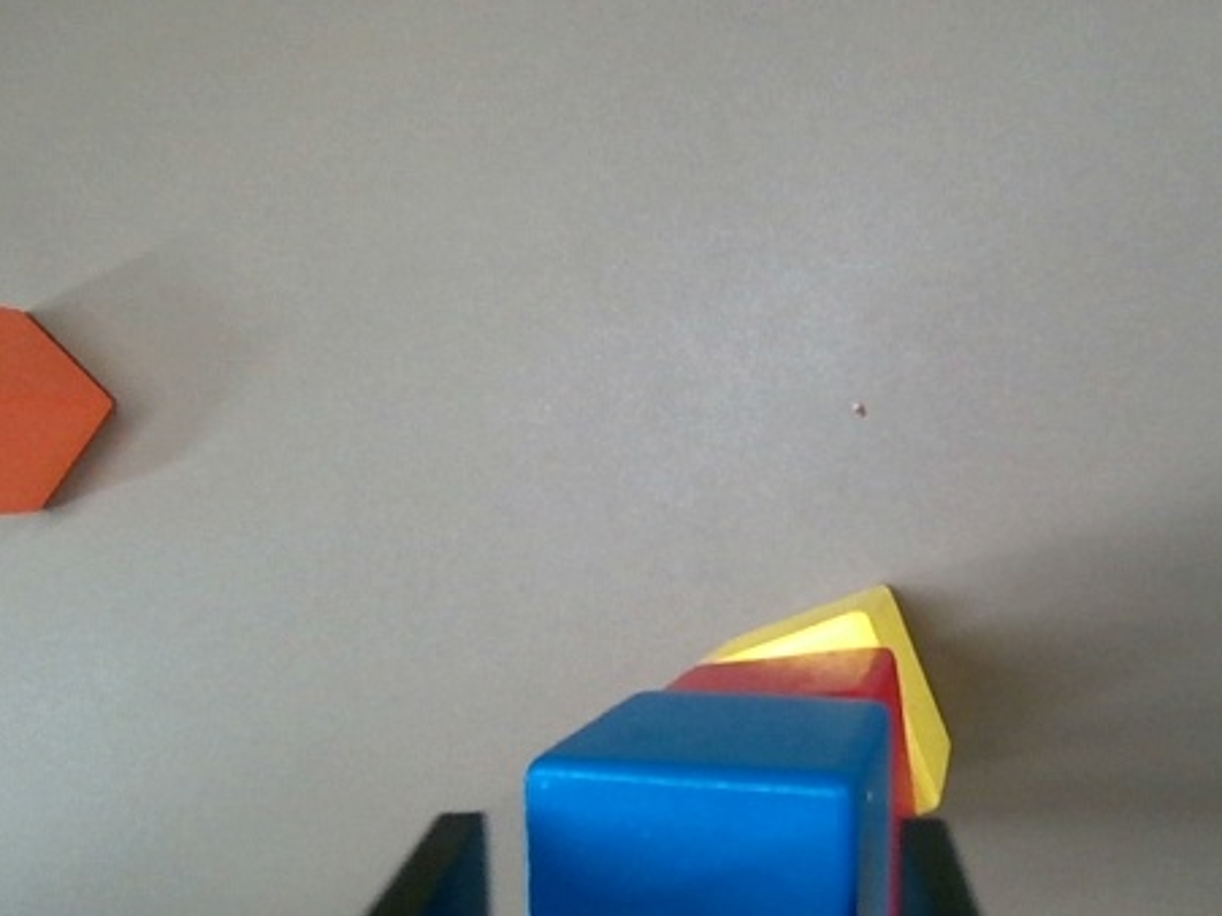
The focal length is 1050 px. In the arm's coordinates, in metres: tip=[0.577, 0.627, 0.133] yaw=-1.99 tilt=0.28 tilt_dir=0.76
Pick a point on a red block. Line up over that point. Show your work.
Red block: at (814, 681)
Where the gripper would land: (699, 871)
Offset right in the picture ~ 0.007 m
Offset up in the picture ~ 0.019 m
Picture right, in the arm's axes = (cos(yaw), sin(yaw)) = (cos(-1.99), sin(-1.99)) = (-0.407, -0.913)
Picture up, in the arm's axes = (-sin(yaw), cos(yaw)) = (0.913, -0.407)
Move = offset right * picture right + offset up * picture up = 0.007 * (-0.407, -0.913) + 0.019 * (0.913, -0.407) = (0.014, -0.014) m
Target = tip + move = (0.577, 0.627) + (0.014, -0.014) = (0.591, 0.613) m
Length of the move = sqrt(0.014**2 + (-0.014)**2) = 0.01980 m
Lined up before the move (within 0.02 m)? 0.01980 < 0.02, so yes
